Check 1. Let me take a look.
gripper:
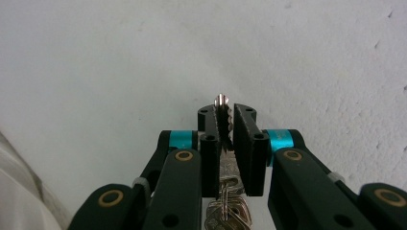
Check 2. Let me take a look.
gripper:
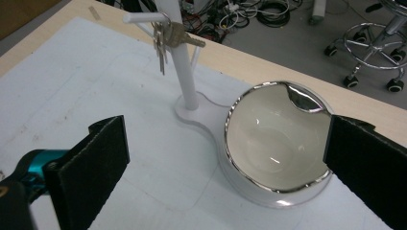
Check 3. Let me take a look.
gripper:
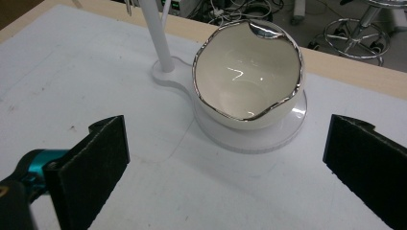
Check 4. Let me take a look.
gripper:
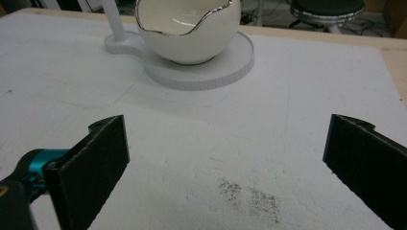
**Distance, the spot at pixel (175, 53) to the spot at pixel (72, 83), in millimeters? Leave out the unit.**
162

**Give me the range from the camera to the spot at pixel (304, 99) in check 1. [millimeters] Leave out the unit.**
121

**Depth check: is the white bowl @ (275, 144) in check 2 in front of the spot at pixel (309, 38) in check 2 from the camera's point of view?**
Yes

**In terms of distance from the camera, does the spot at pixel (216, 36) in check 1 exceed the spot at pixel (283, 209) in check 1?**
Yes

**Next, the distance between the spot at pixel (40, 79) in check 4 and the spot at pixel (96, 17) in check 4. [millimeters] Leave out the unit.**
228

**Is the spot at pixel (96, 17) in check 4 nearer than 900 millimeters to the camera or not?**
Yes

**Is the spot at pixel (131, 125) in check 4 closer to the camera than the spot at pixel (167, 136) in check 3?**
Yes

